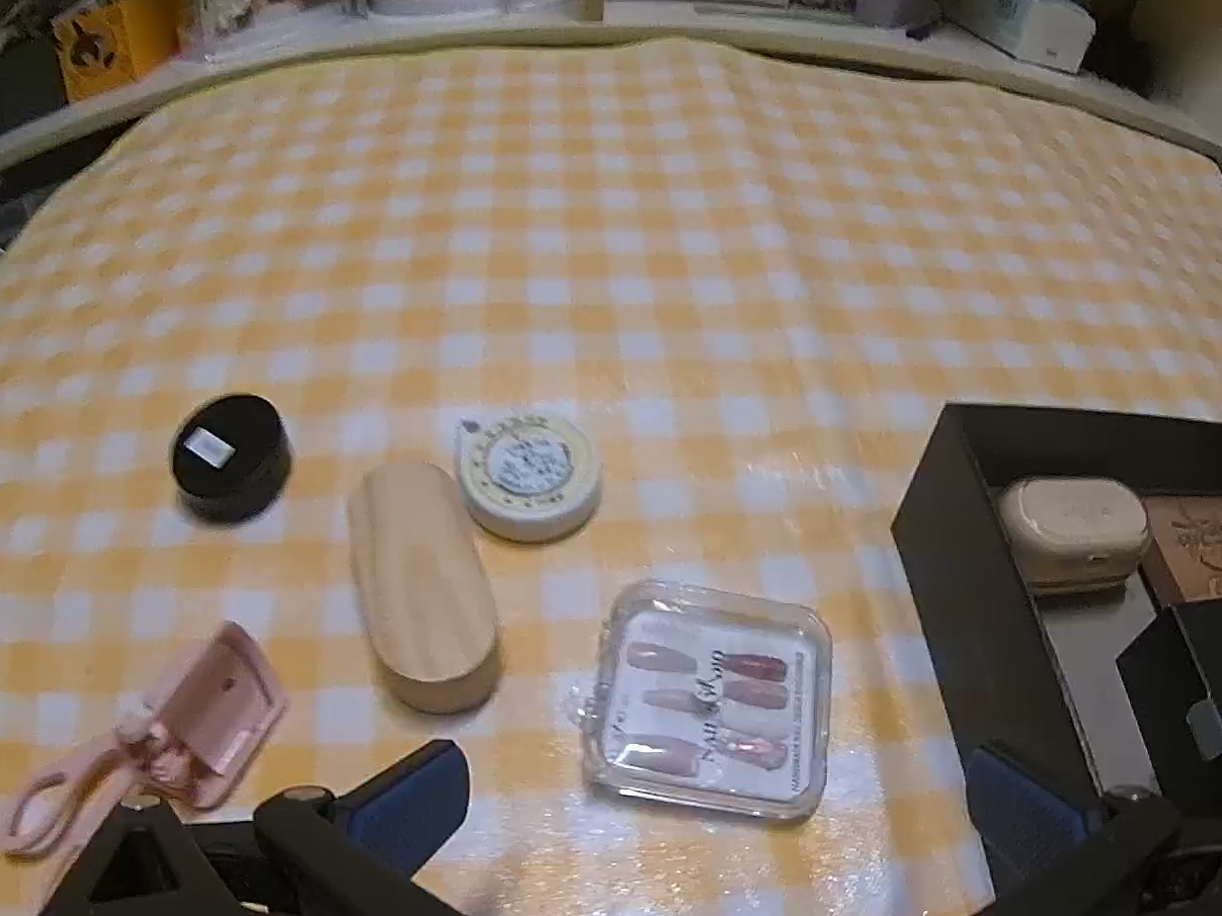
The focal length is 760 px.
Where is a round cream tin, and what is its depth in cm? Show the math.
Position in the image: (530, 477)
Endpoints: (461, 486), (599, 469)
Apparent size = √((599 - 461)² + (486 - 469)²) = 139 px
Physical size ≈ 4.9 cm
Depth = focal length × physical size / apparent size = 760 × 4.9 / 139 = 26.8 cm
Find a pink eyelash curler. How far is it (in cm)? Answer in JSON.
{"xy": [158, 735], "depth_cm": 16.7}
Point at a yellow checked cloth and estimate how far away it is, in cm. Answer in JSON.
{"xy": [720, 239], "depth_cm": 36.2}
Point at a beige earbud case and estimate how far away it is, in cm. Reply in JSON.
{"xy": [1074, 532], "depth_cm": 25.6}
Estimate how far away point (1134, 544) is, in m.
0.260
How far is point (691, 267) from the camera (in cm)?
34.9
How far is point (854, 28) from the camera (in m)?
0.530
